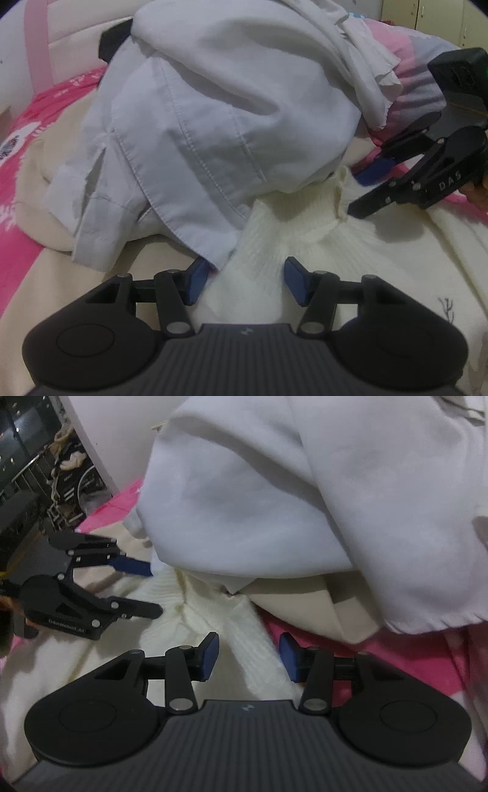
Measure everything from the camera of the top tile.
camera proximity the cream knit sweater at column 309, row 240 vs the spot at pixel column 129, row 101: spot at pixel column 129, row 101
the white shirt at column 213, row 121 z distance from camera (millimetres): 120
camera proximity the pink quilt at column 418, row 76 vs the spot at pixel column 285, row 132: spot at pixel column 285, row 132
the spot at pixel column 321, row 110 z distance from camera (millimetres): 147
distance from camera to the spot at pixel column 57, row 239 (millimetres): 147
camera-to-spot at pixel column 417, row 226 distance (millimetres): 173
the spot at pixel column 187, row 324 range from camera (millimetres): 61
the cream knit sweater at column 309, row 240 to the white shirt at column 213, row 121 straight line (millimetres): 108
